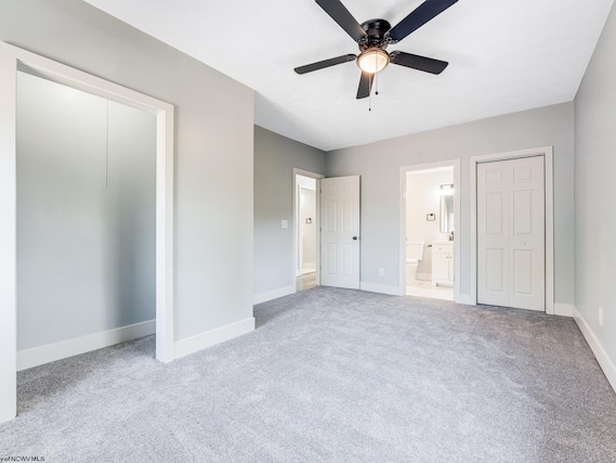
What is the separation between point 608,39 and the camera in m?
1.93

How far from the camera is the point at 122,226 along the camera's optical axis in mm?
2934

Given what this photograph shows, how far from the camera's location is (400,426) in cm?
153

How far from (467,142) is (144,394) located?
4588 mm

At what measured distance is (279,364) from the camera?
228 cm

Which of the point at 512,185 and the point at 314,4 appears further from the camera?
the point at 512,185

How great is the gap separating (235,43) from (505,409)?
3.23 metres

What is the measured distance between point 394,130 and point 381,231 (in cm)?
163

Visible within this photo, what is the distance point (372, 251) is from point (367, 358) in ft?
8.93

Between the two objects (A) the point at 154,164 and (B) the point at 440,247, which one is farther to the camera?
(B) the point at 440,247

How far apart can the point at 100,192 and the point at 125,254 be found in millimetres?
631

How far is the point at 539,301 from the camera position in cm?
354

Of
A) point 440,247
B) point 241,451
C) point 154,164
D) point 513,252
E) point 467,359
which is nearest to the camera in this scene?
point 241,451

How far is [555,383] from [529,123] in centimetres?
315

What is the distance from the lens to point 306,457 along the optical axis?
1.34 metres

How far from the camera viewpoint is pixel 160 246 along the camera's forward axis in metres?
2.40

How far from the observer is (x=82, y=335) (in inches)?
103

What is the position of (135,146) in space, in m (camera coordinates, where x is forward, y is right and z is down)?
(3.01, -1.76, -0.87)

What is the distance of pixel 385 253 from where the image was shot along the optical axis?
4752 mm

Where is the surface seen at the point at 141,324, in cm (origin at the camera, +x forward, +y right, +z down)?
(299, -169, 95)

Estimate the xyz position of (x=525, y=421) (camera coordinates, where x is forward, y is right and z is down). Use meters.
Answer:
(1.53, 1.21, 1.05)

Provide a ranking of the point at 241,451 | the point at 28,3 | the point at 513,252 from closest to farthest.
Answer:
the point at 241,451 < the point at 28,3 < the point at 513,252
